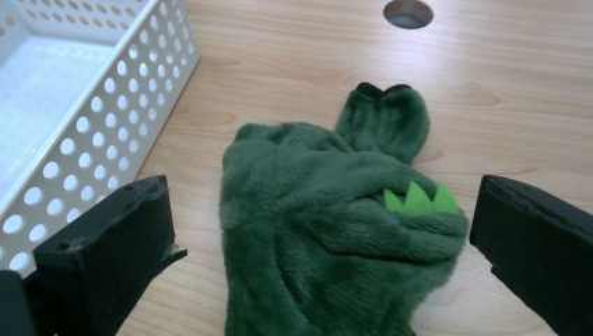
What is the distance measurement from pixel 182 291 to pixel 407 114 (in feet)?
0.634

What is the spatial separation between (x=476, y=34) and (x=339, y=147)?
20.8 centimetres

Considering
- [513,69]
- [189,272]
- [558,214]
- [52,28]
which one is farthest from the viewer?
[52,28]

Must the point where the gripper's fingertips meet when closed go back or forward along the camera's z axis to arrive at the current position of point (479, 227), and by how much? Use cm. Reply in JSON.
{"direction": "back", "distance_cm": 2.8}

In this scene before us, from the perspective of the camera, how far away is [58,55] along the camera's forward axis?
30.0 cm

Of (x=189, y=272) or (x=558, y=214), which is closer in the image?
(x=558, y=214)

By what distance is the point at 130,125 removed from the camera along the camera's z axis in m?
0.211

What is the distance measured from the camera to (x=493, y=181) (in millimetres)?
80

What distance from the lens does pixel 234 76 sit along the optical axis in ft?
0.911

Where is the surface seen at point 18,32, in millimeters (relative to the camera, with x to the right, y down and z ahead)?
(-277, -135, 303)

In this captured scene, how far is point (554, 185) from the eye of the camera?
21.4cm

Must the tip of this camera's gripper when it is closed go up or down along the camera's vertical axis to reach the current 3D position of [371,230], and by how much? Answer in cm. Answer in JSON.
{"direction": "down", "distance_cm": 2.4}

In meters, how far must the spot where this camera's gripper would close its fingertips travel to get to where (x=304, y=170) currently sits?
0.063

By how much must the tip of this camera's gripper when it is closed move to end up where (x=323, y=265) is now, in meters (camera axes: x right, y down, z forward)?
(0.005, 0.041, 0.037)

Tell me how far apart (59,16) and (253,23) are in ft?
0.607

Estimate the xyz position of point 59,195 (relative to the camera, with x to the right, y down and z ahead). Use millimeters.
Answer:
(-130, 15, 166)

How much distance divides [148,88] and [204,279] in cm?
14.1

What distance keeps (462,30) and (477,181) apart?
165 mm

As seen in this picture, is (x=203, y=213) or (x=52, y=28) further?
(x=52, y=28)

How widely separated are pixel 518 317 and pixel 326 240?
12.9 cm

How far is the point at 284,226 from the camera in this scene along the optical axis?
0.156 m

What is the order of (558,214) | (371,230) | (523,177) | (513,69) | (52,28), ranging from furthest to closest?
(52,28)
(513,69)
(523,177)
(371,230)
(558,214)

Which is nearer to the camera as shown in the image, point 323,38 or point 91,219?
point 91,219

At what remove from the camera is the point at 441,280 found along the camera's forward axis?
15.2cm

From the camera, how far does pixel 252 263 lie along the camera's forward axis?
0.155m

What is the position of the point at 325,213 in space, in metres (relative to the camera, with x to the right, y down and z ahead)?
(0.015, 0.023, 0.153)

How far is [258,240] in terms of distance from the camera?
15.6cm
